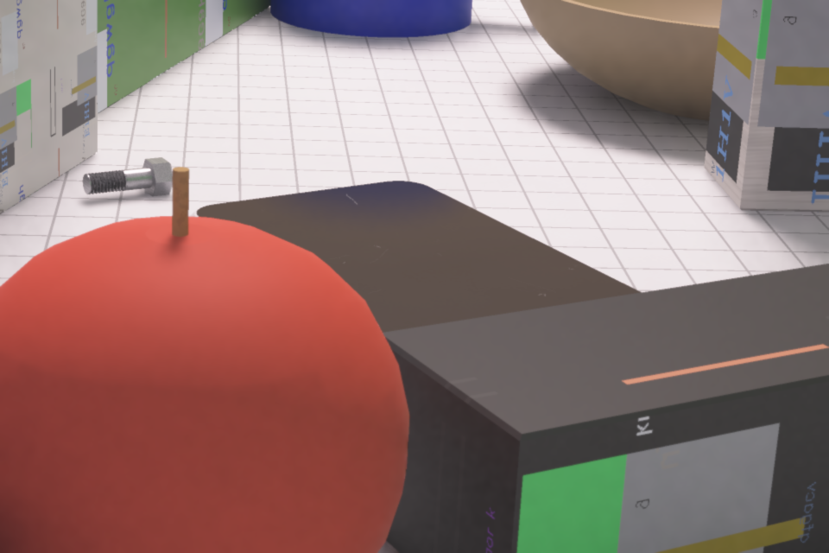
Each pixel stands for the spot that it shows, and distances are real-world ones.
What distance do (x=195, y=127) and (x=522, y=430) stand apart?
0.319 m

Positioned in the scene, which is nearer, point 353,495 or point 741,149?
point 353,495

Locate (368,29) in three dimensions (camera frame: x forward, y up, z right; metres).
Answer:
(0.730, 0.095, -0.018)

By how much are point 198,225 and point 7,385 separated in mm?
40

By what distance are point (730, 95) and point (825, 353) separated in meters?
0.229

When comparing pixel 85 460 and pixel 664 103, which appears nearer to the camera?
pixel 85 460

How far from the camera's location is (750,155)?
1.755 feet

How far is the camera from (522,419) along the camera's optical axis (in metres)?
0.299

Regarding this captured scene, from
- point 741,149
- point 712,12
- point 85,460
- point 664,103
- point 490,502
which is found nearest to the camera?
point 85,460

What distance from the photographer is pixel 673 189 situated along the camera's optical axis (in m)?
0.557

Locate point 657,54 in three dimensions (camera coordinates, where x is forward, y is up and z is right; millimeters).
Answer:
(597, 70, 77)

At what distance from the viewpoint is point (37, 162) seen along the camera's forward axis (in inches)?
20.43

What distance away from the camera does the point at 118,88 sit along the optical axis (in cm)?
61.6

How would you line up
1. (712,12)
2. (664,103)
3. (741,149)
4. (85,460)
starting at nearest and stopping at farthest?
(85,460), (741,149), (664,103), (712,12)

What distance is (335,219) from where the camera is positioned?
1.598 feet

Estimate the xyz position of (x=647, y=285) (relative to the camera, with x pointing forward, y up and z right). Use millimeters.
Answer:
(476, -2, 59)

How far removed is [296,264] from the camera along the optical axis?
0.937 ft

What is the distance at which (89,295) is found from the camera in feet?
0.890

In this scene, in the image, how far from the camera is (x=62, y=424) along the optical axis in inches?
10.35

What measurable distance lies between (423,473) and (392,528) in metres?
0.018

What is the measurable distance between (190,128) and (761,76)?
0.588ft

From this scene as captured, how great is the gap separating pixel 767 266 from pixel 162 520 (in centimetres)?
26.9

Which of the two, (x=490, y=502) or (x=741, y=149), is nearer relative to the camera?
(x=490, y=502)
